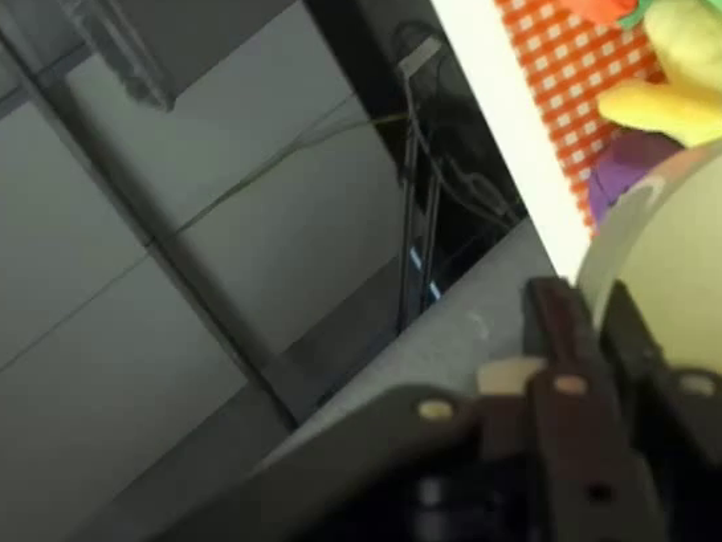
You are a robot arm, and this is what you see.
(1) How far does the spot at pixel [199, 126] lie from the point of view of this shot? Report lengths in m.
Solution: 3.015 metres
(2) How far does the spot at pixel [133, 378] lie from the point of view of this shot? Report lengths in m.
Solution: 3.140 metres
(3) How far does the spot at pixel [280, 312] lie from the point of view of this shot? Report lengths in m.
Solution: 3.399 metres
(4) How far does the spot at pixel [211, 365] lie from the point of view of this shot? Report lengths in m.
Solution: 3.277 metres
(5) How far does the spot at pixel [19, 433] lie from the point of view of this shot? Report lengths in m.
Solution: 3.002 metres
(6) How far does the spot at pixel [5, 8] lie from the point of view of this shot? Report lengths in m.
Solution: 2.644 metres
